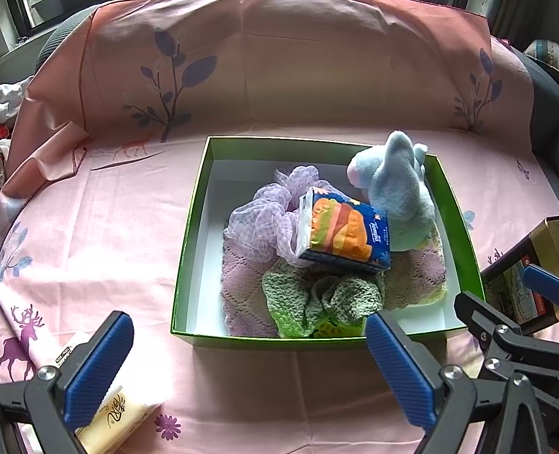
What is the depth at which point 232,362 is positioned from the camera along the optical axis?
0.231 metres

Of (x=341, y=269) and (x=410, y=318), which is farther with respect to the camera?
(x=410, y=318)

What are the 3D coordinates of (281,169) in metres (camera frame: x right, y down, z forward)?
(0.003, -0.067, 0.317)

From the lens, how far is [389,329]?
0.097m

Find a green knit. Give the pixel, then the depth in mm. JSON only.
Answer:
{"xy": [297, 300], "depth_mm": 204}

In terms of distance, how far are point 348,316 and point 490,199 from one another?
363 mm

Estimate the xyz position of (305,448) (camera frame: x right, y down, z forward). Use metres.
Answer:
(0.029, 0.197, 0.190)

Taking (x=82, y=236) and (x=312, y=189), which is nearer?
(x=312, y=189)

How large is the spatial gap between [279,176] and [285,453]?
26.5 centimetres

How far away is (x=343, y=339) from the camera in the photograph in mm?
181

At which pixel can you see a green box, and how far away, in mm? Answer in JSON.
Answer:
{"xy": [191, 229], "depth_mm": 230}

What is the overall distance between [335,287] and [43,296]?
12.39 inches

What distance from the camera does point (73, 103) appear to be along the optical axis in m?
0.332

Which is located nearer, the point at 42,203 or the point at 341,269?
the point at 341,269

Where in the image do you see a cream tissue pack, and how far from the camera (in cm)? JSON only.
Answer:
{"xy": [115, 423], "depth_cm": 14.7}

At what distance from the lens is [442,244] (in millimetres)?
279

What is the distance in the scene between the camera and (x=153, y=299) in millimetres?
253

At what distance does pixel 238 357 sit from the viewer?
23.4cm

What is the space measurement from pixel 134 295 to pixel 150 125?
29.5cm

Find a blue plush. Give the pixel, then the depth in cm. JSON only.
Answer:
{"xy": [402, 195], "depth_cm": 21.9}

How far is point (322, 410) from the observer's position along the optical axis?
211 millimetres
